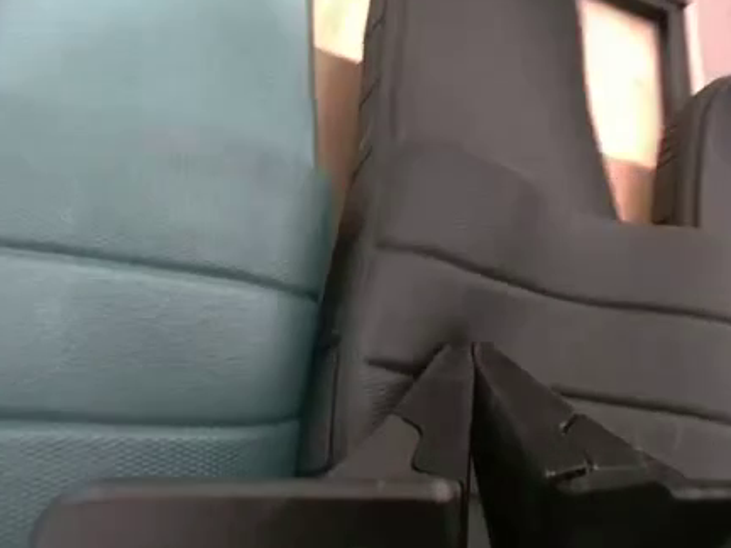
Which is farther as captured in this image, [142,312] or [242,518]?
[142,312]

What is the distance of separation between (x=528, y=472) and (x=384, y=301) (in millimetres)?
56

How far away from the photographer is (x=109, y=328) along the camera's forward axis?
96mm

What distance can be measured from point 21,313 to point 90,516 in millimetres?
67

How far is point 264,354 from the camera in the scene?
0.342ft

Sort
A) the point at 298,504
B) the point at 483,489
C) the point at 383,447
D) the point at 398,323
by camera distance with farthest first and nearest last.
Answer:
the point at 398,323, the point at 483,489, the point at 383,447, the point at 298,504

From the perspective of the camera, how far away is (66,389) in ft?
0.30

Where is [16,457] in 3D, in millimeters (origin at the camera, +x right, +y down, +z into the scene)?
(-54, 28, 90)

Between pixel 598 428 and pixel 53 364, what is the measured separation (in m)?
0.08

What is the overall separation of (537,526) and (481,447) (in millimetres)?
24

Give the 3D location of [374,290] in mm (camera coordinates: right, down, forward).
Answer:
(2, 3, 114)

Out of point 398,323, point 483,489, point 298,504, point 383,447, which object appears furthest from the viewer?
point 398,323

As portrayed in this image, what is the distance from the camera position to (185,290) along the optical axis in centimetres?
10.0

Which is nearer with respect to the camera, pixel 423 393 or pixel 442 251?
pixel 423 393

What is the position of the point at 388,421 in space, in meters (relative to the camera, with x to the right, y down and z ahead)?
(0.003, 0.019, 0.071)

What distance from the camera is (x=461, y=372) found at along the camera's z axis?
0.09 meters

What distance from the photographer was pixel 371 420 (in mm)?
108

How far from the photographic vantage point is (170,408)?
98 mm

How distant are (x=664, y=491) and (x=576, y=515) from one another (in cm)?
1.7

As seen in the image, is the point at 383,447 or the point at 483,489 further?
the point at 483,489

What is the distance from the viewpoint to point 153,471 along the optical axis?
9.6 centimetres

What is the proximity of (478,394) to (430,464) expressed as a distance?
0.03 metres

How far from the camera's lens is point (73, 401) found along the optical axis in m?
0.09
